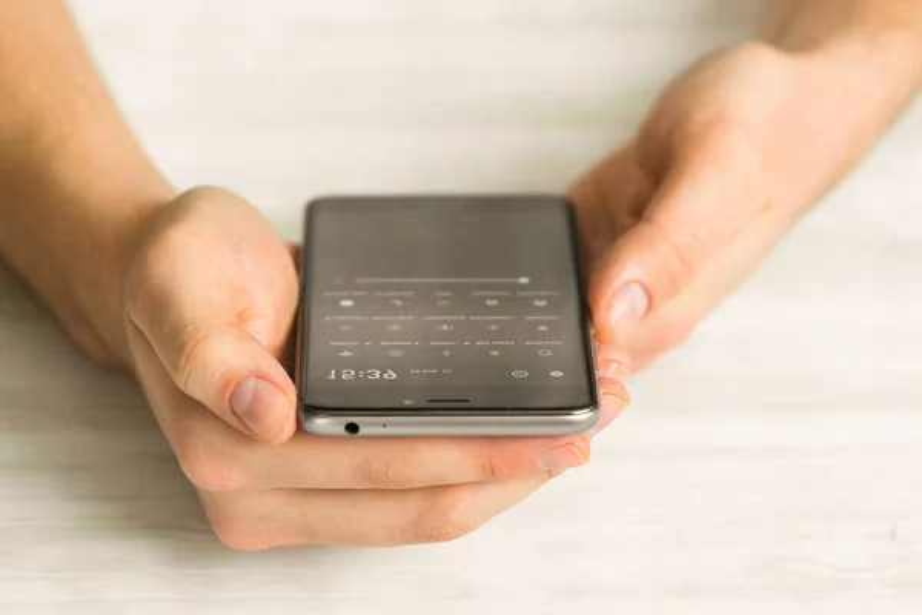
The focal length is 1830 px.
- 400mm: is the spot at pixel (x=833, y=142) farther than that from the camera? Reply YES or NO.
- YES
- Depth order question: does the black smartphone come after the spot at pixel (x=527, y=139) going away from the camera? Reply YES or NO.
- NO
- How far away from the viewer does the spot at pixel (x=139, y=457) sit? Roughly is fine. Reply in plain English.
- Looks like 500mm.
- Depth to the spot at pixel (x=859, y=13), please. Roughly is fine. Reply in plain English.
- About 597mm from the camera.
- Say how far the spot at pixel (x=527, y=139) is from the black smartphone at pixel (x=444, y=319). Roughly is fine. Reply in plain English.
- Looks like 145mm.
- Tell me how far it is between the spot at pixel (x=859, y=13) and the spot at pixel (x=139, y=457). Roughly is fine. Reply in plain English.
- I'd say 275mm.
